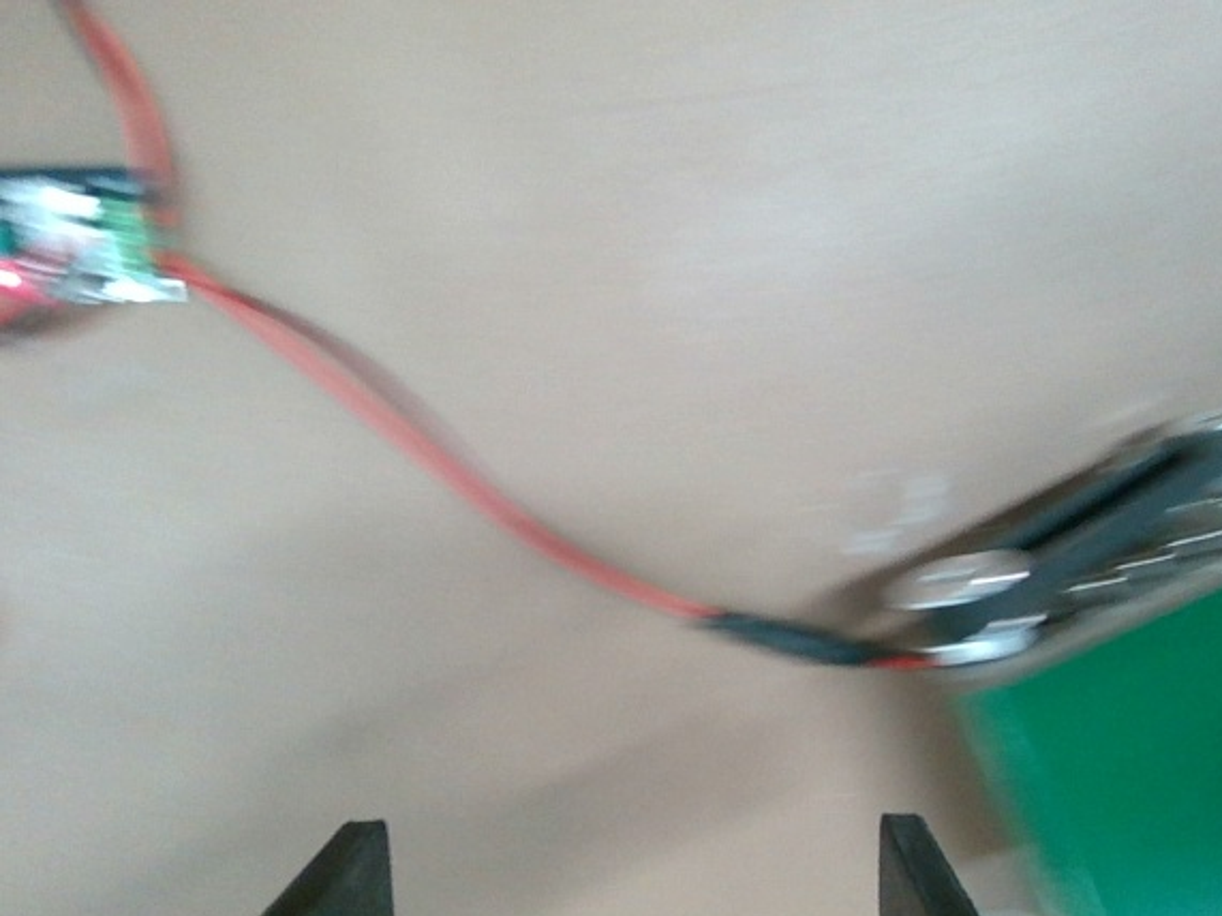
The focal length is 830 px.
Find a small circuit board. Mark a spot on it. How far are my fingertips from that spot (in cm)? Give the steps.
Where the fingertips would meet: pixel (639, 836), depth ≈ 16.4 cm
Small circuit board: pixel (82, 240), depth ≈ 22.6 cm
Forward = object depth - fingertip depth = 22.6 - 16.4 = 6.2 cm
Right of the fingertips ≈ -15.8 cm
Down from the fingertips ≈ -14.0 cm
Total distance = sqrt(forward^2 + right^2 + down^2) = sqrt(6.2^2 + (-15.8)^2 + (-14.0)^2) = 22.0 cm
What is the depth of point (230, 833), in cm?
27.1
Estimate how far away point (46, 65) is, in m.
0.228
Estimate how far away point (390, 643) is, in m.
0.265
